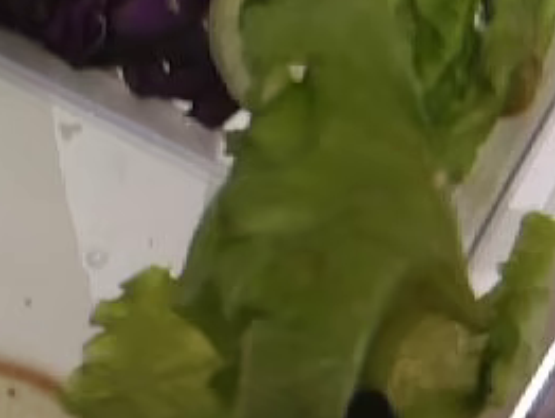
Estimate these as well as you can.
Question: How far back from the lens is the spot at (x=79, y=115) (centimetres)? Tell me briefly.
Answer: The spot at (x=79, y=115) sits 30.8 cm from the camera.

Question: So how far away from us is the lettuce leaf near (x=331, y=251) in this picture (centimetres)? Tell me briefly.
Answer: Along the camera's viewing axis, the lettuce leaf near (x=331, y=251) is 11.3 cm out.

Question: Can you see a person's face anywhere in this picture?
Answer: No, there isn't one.

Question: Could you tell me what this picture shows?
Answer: Green leafy lettuce fills the middle of a close-up view over pale surfaces, with some dark purple leafy pieces at the upper left.

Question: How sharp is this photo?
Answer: It's rather blurry, with soft edges and little fine detail.

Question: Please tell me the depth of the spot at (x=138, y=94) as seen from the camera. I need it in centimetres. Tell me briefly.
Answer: The spot at (x=138, y=94) lies at roughly 29.2 cm from the camera.

